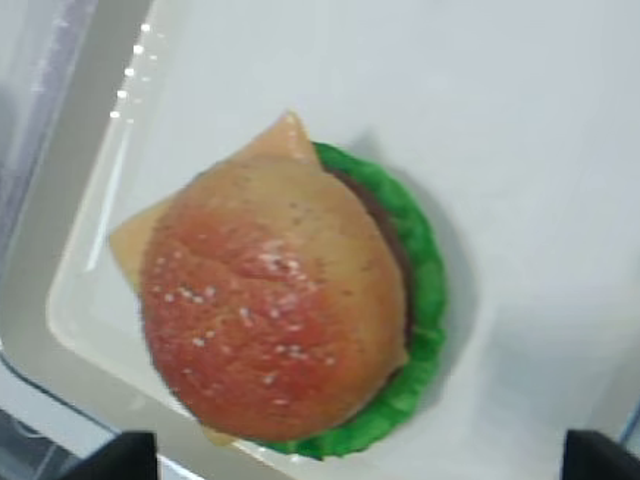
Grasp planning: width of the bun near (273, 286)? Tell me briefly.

Edge to edge, the bun near (273, 286) spans 86 millimetres.

